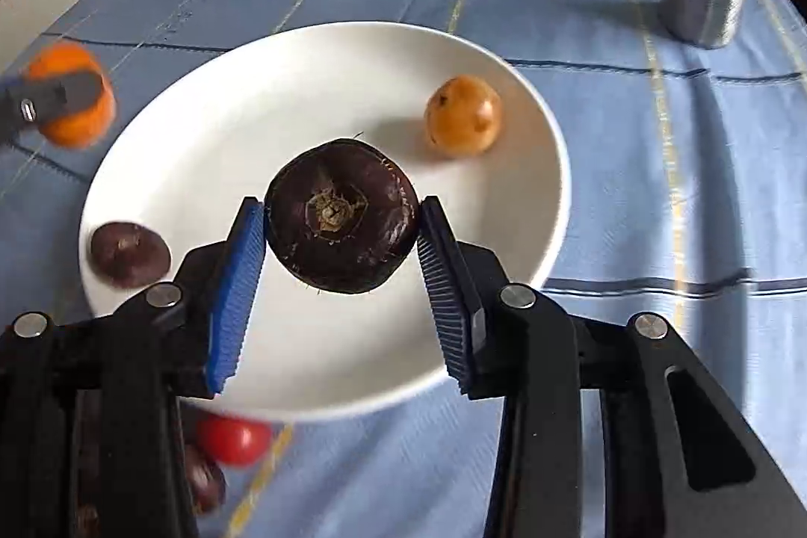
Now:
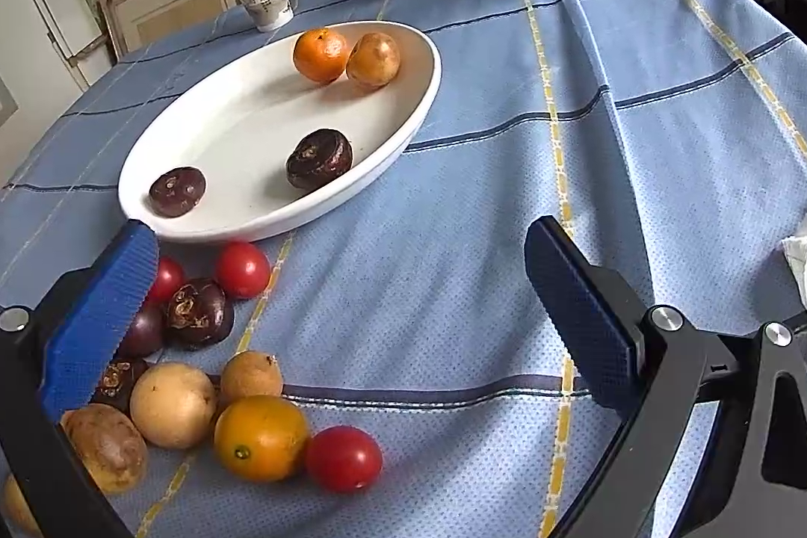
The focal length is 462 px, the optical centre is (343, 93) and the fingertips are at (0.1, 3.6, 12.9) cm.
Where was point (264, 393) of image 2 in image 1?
out of view
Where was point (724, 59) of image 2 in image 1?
out of view
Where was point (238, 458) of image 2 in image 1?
out of view
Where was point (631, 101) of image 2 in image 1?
[762, 285]
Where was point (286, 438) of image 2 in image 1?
out of view
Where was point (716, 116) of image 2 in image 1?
out of view
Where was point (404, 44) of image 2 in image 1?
[510, 109]
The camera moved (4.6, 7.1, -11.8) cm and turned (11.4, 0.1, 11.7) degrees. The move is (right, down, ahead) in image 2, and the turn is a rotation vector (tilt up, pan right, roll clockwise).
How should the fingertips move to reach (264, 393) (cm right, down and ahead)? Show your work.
In image 1: out of view, so can't triangulate
Depth by eye: about 15.8 cm
Right of the camera: about -3.2 cm
Down from the camera: about 12.3 cm
Offset = (right, down, depth) - fingertips = (-3.2, 12.3, 15.8) - (0.1, 3.6, 12.9) = (-3.3, 8.7, 2.9) cm
Is that point where the fingertips would close? no
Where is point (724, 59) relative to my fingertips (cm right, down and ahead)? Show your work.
In image 1: out of view, so can't triangulate
Depth by eye: about 21.7 cm
Right of the camera: about 24.1 cm
Down from the camera: about -2.2 cm
Offset = (right, down, depth) - fingertips = (24.1, -2.2, 21.7) - (0.1, 3.6, 12.9) = (24.0, -5.8, 8.8) cm
Is that point where the fingertips would close? no
